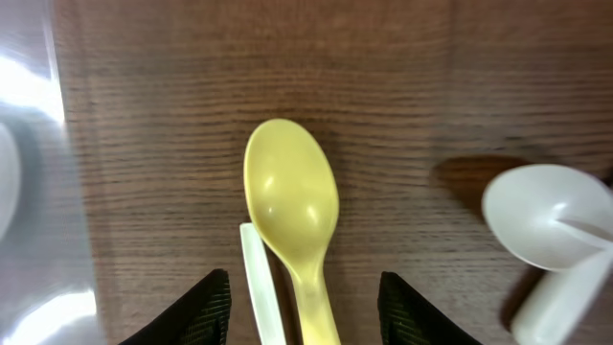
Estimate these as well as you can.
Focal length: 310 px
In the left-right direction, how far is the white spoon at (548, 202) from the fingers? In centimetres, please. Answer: Seen from the wrist camera, the white spoon at (548, 202) is offset from the fingertips by 9.4 cm to the right.
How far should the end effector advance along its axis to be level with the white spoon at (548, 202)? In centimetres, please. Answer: In the pointing direction, the distance still to close between the jaws and the white spoon at (548, 202) is 3.1 cm.
